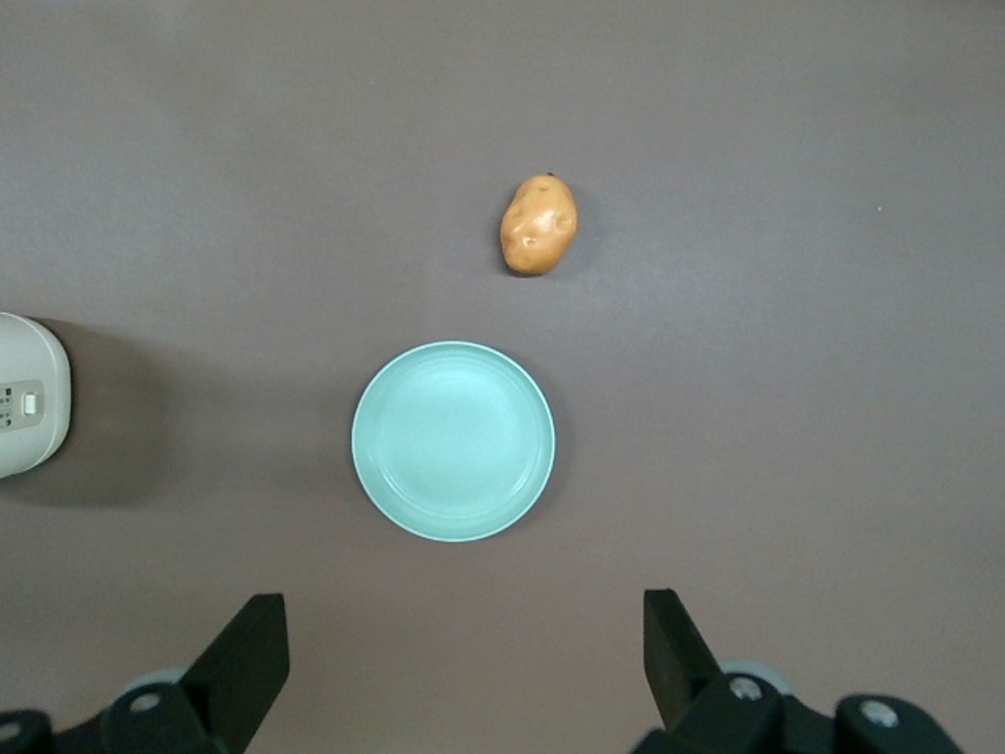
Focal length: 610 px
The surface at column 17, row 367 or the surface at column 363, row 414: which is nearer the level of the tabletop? The surface at column 363, row 414.
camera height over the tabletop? 60.9cm.
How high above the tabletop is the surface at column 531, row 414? 1.6cm.
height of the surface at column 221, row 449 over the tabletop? 0.0cm.
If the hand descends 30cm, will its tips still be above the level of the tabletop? Yep.
